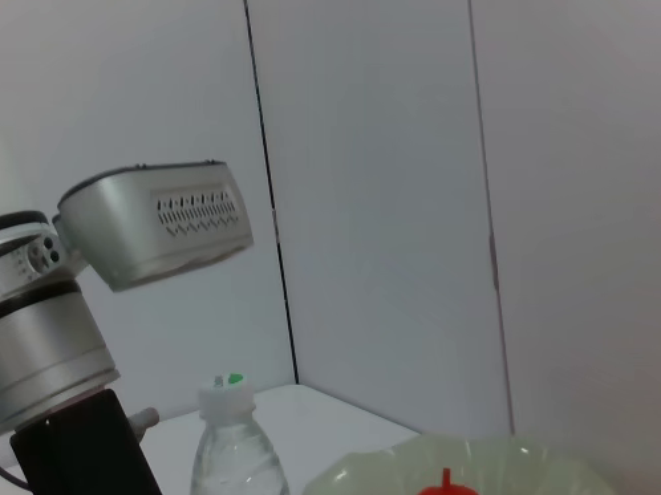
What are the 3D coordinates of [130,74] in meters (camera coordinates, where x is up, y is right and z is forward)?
(0.197, -0.227, 0.908)

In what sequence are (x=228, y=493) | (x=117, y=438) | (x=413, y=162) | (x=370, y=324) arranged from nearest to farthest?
(x=117, y=438)
(x=228, y=493)
(x=413, y=162)
(x=370, y=324)

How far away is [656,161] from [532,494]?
10.26 inches

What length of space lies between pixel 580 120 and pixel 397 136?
0.721 ft

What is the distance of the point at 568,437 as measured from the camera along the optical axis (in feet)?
2.12

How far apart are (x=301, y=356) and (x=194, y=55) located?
1.297ft

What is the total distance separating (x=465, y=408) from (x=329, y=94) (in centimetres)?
34.7

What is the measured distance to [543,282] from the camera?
2.077ft

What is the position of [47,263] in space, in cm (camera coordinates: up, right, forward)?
(-0.7, -12.5, 35.2)

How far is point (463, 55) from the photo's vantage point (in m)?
0.66

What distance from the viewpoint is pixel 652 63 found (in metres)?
0.51

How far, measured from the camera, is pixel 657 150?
0.52 m

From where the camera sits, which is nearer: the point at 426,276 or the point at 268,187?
the point at 426,276

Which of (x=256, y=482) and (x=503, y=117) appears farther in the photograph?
(x=503, y=117)

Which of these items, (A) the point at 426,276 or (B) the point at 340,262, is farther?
(B) the point at 340,262

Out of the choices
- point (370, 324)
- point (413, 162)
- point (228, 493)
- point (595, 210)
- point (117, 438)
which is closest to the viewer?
point (117, 438)

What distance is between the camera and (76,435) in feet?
1.13

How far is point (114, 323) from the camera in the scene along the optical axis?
3.044 ft

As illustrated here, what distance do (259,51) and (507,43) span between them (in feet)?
1.38

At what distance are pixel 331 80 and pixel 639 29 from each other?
378 millimetres

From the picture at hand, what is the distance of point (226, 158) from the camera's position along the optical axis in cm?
97.4

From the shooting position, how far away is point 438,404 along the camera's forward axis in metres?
0.79

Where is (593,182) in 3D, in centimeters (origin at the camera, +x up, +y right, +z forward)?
(4.6, 18.4, 57.2)
